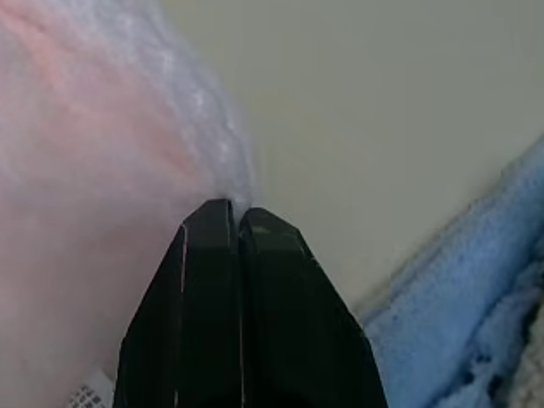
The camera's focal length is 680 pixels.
Of the two, the spot at pixel (344,227) and the spot at pixel (208,175), the farther is the spot at pixel (344,227).
For the spot at pixel (240,196) versus the spot at pixel (185,348), closer to the camera is the spot at pixel (185,348).
Between the spot at pixel (410,49) and the spot at pixel (42,97), the one closer to the camera is the spot at pixel (42,97).
From the lens, the spot at pixel (197,251) is about 106 millimetres away.
The Euclidean distance from the spot at pixel (240,196) to the spot at pixel (410,49) measures 80 millimetres.
The straight-line distance between the spot at pixel (42,97) and the spot at pixel (197,251) is 53 millimetres.
